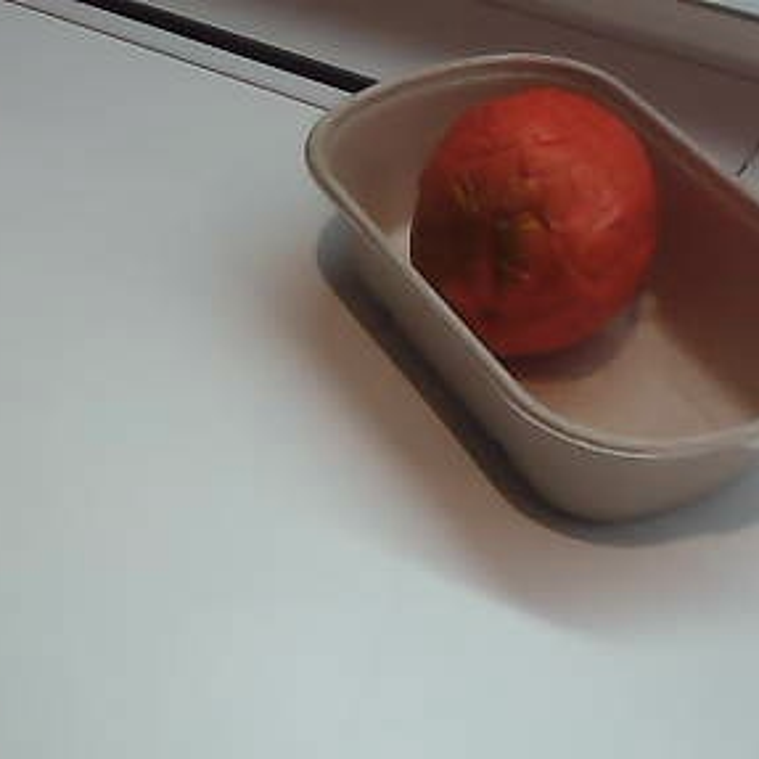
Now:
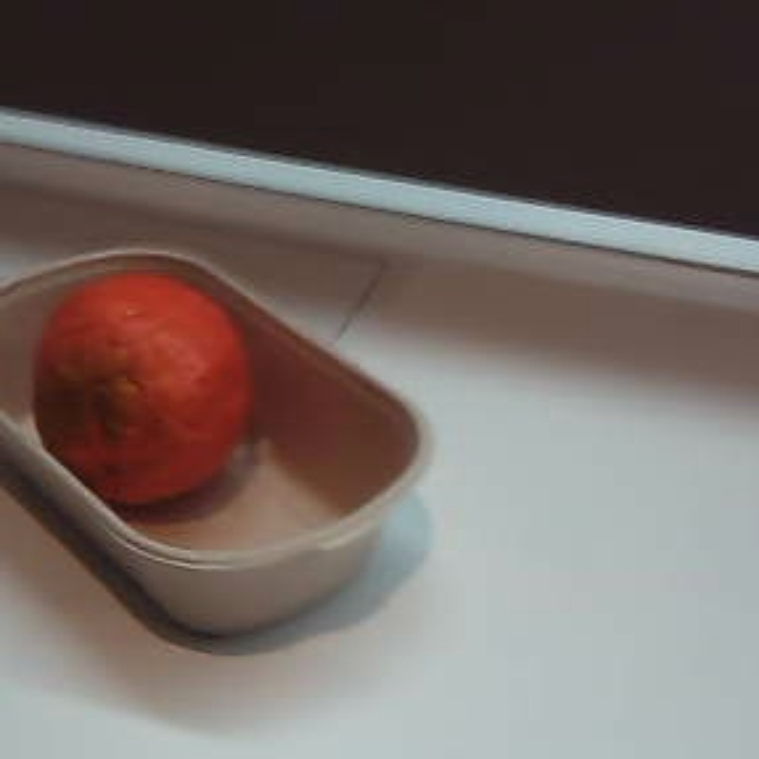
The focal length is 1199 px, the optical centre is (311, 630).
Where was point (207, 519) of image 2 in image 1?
[581, 382]
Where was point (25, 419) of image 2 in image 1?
[397, 239]
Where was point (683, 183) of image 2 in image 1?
out of view
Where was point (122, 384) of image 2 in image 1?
[527, 221]
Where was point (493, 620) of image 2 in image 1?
out of view
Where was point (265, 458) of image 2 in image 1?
[647, 316]
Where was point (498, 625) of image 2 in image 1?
out of view
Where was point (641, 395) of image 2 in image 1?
out of view
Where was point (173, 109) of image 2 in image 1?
out of view
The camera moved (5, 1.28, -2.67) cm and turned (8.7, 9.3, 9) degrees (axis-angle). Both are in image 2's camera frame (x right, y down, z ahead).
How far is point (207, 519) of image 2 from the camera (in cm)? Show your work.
Same point in image 1: (581, 382)
Lens distortion: small
Without the rotation = (581, 382) rotated by (-8.7, -9.3, -9) degrees = (353, 548)
Disparity in x = 353 - 207 = 146 px
Pixels from centre = 353 - 311 = 42 px
Depth = (focal length × move right - pixels from centre × move ahead) / disparity = (1199 × 5 - 42 × (-2.67)) / 146 = (5995 - (-112.14)) / 146 = 6107.14 / 146 = 41.8 cm
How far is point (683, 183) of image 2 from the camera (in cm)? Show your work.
Same point in image 1: out of view, so can't triangulate
Estimated depth ≈ 52.8 cm
